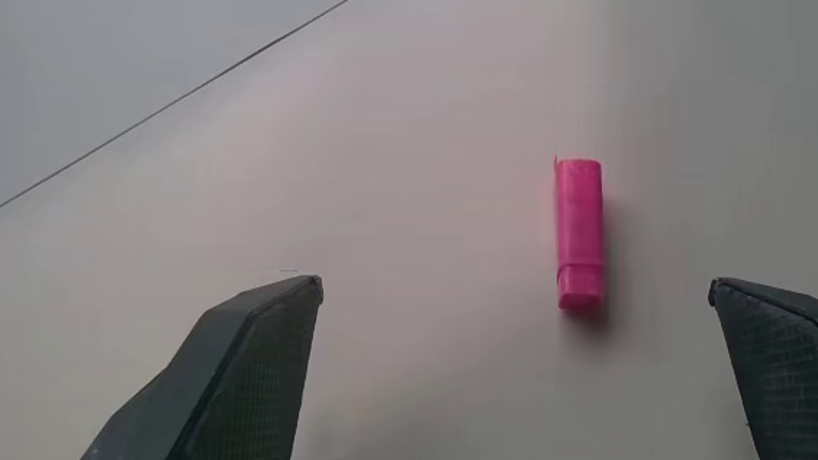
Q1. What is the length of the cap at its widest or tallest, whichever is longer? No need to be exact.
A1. 0.03 m

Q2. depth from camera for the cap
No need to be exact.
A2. 0.12 m

